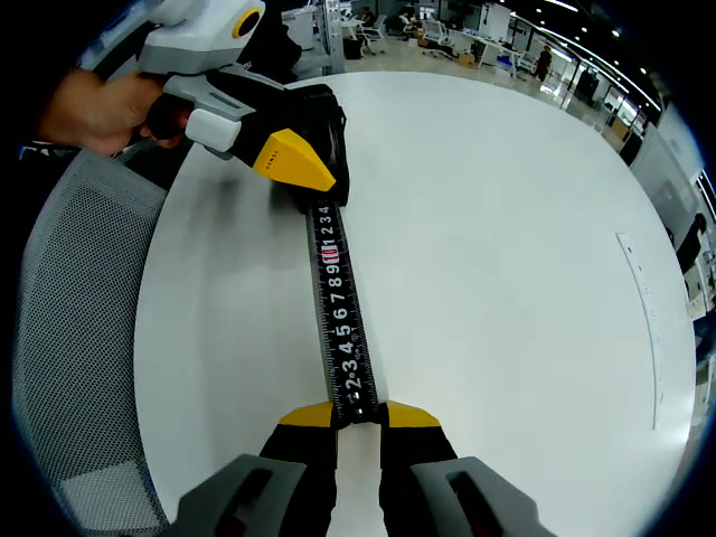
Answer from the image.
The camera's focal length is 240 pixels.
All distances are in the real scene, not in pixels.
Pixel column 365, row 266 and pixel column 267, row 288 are 6.8 cm apart.
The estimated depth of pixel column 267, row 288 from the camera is 15.4 cm.
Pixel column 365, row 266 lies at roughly 15.7 cm from the camera.
